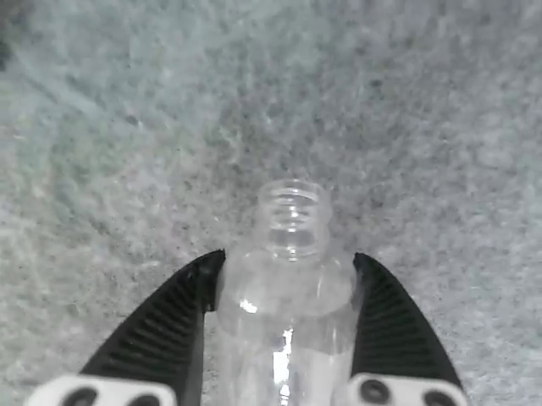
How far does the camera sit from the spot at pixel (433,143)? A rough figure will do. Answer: Estimated at 13 cm.
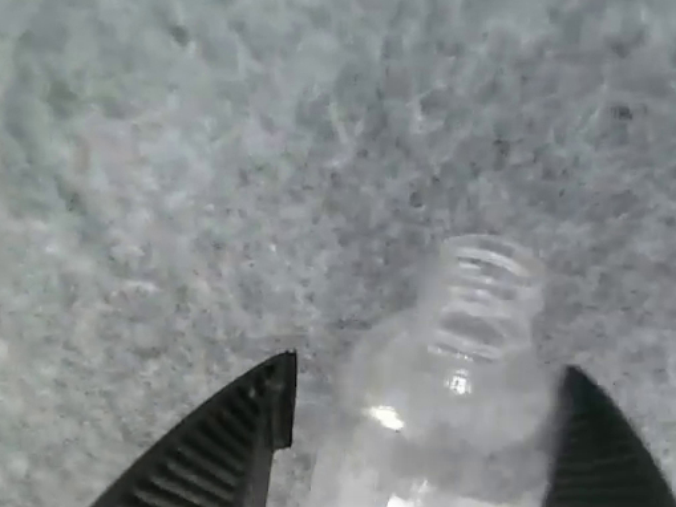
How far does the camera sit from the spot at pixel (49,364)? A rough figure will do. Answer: Estimated at 14 cm.
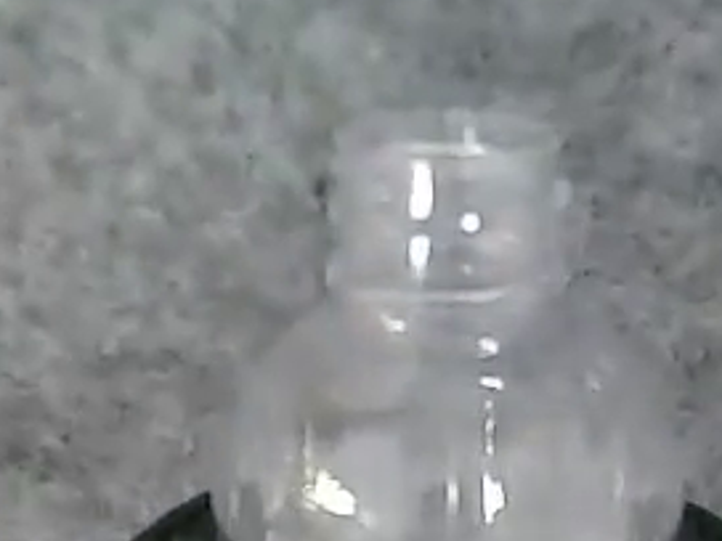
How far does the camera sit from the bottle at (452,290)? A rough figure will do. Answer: Estimated at 12 cm.
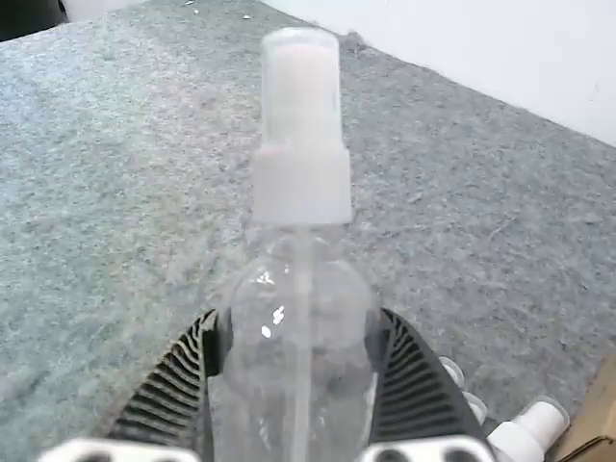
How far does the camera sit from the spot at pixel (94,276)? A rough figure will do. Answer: Estimated at 26 cm.
